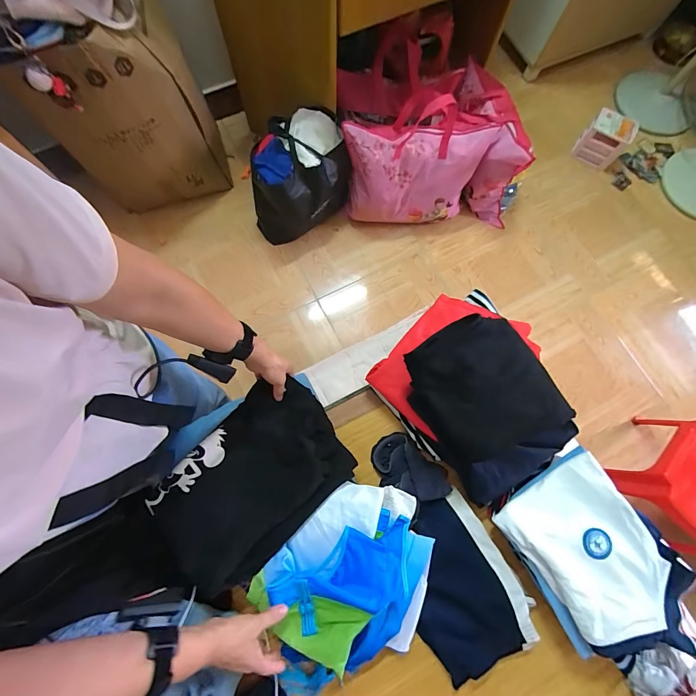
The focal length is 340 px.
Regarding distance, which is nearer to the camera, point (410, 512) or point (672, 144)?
point (410, 512)

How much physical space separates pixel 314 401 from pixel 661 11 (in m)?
2.576

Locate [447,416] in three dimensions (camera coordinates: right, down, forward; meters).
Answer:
(0.177, 0.122, 0.601)

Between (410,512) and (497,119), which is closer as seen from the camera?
(410,512)

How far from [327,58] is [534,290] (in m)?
1.200

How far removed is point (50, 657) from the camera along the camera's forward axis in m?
0.323

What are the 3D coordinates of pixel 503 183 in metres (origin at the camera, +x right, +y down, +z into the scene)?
(0.577, -0.611, 1.257)

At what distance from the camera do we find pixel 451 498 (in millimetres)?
649

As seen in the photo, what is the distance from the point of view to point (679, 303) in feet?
4.607

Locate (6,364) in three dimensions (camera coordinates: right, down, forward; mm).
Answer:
(-211, 10, 208)

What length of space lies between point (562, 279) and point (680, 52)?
3.970ft

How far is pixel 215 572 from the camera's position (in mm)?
567

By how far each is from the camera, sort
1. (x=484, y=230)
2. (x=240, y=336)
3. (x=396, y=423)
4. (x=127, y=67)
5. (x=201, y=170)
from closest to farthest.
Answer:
(x=240, y=336) → (x=396, y=423) → (x=127, y=67) → (x=201, y=170) → (x=484, y=230)

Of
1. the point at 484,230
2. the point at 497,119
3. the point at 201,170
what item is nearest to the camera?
the point at 497,119

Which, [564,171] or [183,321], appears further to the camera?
[564,171]

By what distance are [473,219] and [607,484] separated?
1.177m

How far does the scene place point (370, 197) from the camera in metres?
1.292

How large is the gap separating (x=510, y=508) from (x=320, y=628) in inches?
14.76

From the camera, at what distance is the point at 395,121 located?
118.9 cm

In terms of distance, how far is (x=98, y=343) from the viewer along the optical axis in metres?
0.387

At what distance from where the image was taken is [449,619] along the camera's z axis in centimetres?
59.0

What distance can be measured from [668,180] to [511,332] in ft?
5.197

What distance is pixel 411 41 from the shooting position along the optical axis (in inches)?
44.56
